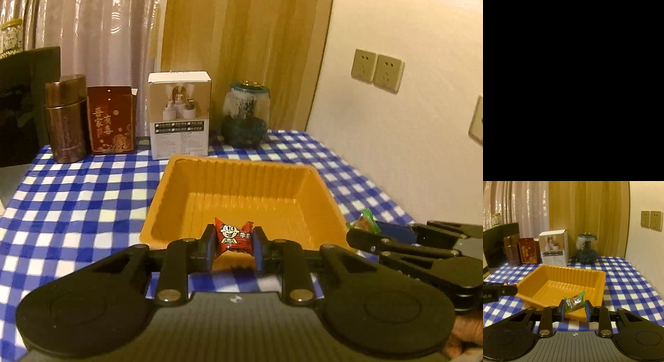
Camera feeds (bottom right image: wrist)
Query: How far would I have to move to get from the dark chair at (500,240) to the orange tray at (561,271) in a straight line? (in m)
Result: Around 0.691 metres.
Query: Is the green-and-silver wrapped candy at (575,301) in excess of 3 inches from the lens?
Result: yes
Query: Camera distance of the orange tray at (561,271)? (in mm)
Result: Around 420 millimetres.
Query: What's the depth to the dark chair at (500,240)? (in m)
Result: 0.700 metres, roughly.
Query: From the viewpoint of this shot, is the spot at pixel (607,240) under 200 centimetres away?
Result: yes
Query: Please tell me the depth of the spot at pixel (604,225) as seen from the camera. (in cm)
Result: Estimated at 58.7 centimetres.
